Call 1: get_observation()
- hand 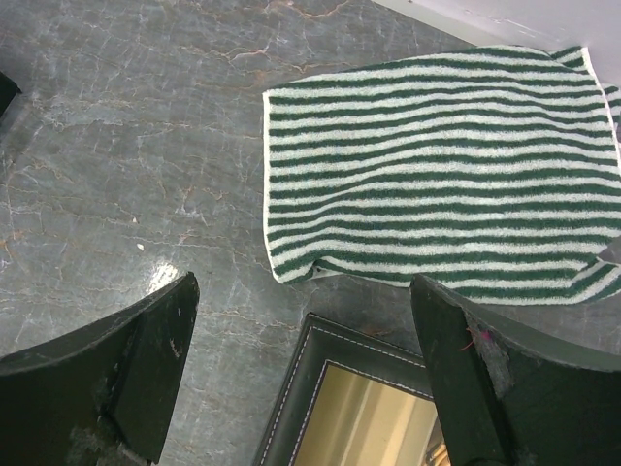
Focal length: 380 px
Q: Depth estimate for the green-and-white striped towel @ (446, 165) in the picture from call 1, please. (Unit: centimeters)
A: Approx. 35.7 cm
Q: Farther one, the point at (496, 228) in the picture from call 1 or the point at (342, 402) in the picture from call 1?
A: The point at (496, 228) in the picture from call 1
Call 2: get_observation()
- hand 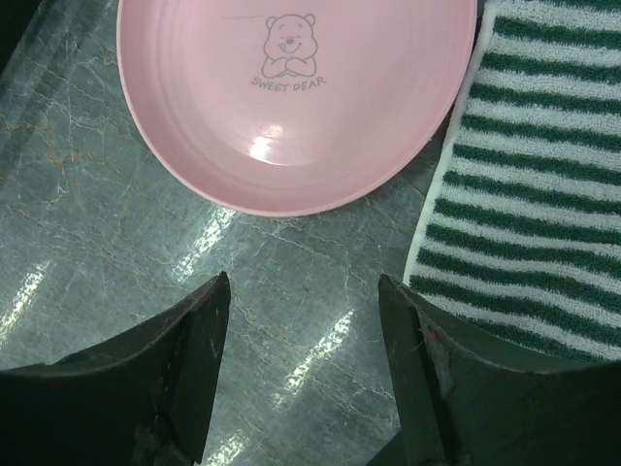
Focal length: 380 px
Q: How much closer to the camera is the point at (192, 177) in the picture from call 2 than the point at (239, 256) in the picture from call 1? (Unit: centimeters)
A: 14.2 cm
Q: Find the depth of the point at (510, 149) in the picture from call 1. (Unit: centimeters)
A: Approx. 36.2 cm
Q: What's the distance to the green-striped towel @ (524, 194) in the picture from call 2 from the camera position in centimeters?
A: Approx. 19.8 cm
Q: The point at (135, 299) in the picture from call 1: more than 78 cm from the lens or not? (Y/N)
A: N
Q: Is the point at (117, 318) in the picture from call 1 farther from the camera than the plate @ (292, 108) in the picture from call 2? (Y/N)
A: N
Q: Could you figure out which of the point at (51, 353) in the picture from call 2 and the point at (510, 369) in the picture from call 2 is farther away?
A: The point at (51, 353) in the picture from call 2
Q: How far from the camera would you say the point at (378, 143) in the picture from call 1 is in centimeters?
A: Approx. 37.5 cm
